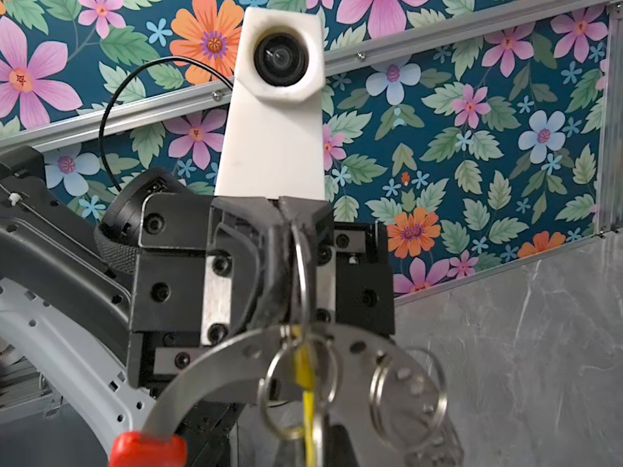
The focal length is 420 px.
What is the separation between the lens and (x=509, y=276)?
0.723m

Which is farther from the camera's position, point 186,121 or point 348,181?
point 348,181

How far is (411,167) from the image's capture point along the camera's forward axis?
717mm

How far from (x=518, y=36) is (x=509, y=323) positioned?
41.7 cm

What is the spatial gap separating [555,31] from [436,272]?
1.405 feet

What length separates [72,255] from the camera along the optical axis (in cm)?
28.7

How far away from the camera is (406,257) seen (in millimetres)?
789

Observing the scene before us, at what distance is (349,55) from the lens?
0.599m

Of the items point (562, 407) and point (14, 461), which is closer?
point (562, 407)

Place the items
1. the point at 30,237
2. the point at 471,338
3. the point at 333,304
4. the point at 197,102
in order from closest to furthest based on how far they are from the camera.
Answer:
the point at 333,304
the point at 30,237
the point at 197,102
the point at 471,338

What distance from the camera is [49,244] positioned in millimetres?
287

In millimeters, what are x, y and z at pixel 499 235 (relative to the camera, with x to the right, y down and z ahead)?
(357, 2, 806)

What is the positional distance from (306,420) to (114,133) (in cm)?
58.1

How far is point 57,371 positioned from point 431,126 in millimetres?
594

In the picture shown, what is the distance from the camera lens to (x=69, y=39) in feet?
1.788

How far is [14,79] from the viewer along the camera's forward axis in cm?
55.2

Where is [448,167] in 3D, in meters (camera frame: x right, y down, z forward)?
(0.237, -0.108, 0.729)

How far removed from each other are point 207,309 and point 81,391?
0.945 feet

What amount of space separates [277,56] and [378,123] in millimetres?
524

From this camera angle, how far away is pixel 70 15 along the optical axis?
53.4 cm

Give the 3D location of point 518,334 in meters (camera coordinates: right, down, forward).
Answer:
(0.295, 0.134, 0.617)

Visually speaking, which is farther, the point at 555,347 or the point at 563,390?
the point at 555,347

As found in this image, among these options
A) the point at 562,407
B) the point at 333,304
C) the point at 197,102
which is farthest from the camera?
the point at 197,102
